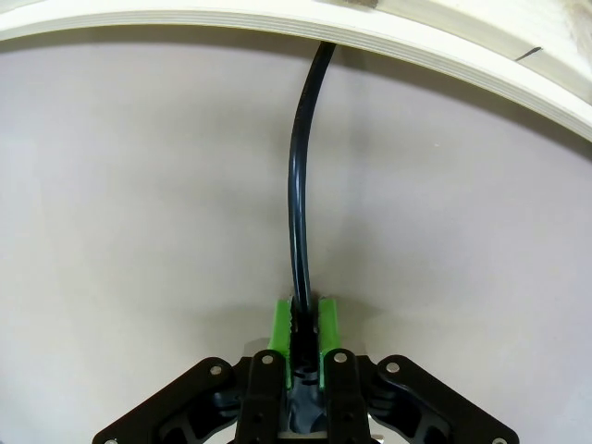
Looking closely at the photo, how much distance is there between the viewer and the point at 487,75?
9.2 centimetres

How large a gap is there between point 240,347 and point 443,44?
0.529 ft

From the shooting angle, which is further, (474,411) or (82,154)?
(82,154)

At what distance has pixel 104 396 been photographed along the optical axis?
179 mm

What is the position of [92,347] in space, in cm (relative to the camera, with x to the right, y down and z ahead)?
(-12.9, 7.4, 17.3)

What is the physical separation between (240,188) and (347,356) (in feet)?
0.290

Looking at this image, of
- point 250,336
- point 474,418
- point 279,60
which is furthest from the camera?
point 250,336

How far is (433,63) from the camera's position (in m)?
0.098

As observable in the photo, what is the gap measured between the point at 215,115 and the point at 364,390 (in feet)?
0.431

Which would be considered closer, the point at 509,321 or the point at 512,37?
the point at 512,37

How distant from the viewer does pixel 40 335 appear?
177 mm

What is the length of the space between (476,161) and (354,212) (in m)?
0.065

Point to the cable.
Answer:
(298,185)

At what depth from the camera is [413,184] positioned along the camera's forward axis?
14.5cm

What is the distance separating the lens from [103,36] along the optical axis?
144 mm

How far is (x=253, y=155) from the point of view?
149mm

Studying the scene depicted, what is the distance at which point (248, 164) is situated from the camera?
0.150 meters

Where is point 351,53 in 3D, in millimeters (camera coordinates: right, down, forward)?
(26, -81, 138)
